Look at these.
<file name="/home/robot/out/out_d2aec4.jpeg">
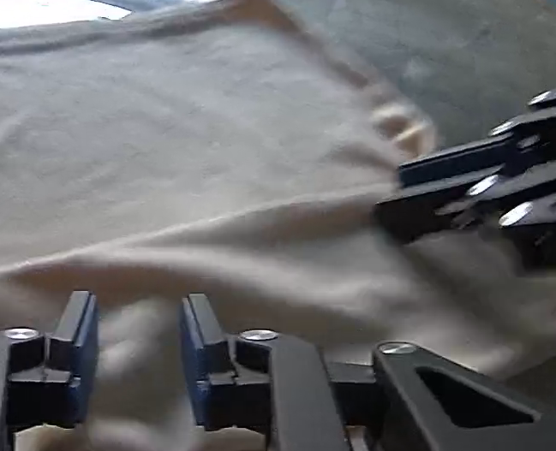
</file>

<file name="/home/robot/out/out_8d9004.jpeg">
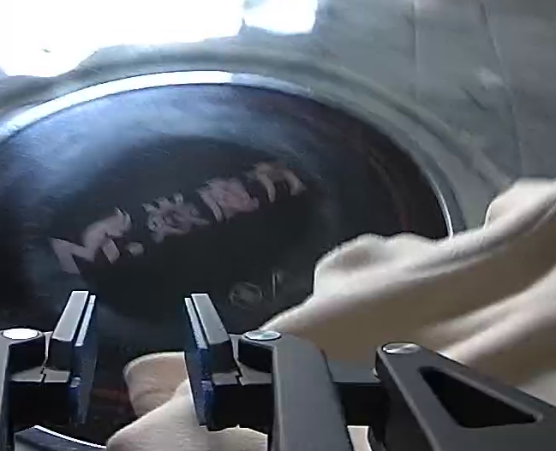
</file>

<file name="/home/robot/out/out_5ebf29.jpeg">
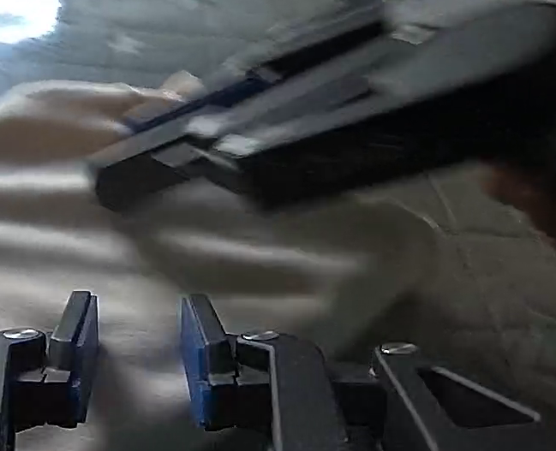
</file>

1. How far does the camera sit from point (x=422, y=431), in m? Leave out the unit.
0.082
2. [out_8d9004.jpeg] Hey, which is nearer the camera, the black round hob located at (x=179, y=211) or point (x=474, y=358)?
point (x=474, y=358)
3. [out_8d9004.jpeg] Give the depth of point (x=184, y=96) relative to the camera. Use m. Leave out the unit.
0.344
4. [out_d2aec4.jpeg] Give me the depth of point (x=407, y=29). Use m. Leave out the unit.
0.456
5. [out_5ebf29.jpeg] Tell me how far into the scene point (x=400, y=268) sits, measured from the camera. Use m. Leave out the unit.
0.224
